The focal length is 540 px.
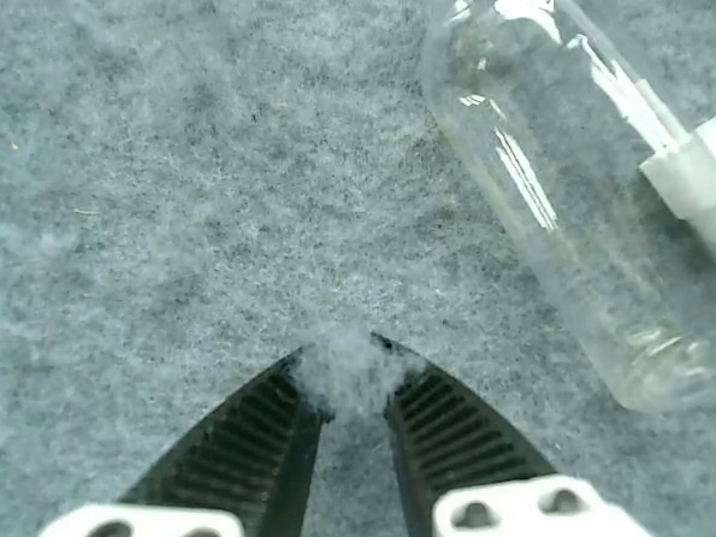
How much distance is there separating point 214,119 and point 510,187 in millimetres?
79

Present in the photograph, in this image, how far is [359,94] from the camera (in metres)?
0.143

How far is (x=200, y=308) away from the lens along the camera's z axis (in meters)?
0.139

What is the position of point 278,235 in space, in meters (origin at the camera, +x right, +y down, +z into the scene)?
(-0.020, -0.009, 0.140)

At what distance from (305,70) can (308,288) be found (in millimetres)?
57

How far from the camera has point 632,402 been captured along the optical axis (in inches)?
5.29

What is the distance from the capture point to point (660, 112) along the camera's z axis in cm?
14.0

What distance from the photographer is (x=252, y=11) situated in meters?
0.145

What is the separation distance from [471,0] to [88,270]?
4.80 inches

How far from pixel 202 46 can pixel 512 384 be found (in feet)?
0.389

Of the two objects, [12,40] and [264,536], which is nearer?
[264,536]

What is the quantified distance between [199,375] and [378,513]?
5.6 centimetres

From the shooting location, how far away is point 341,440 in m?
0.135

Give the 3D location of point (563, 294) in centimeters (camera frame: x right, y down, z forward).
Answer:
(5.2, 0.7, 13.7)

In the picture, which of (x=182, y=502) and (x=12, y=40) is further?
(x=12, y=40)

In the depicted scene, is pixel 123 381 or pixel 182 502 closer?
pixel 182 502

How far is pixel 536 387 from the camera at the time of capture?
0.443 feet

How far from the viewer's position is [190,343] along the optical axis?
0.139 meters

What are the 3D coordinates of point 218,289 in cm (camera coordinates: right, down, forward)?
(-3.6, 0.5, 14.0)

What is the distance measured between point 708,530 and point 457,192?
103 mm

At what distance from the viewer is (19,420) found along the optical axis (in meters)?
0.138
